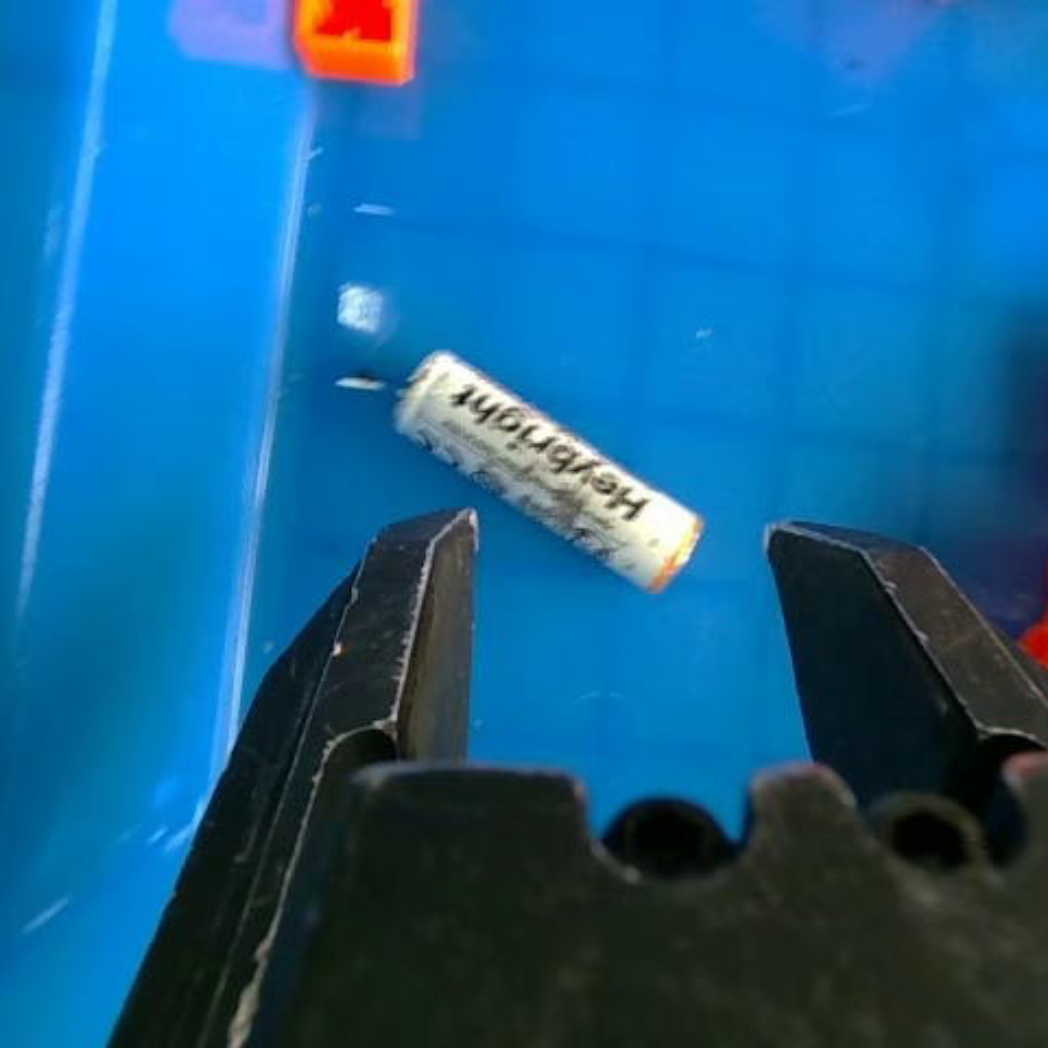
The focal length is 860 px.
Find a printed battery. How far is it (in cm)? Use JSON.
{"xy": [546, 466], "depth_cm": 13.5}
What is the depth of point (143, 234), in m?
0.09
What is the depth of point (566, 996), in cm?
4.9
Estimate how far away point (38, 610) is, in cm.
6.9
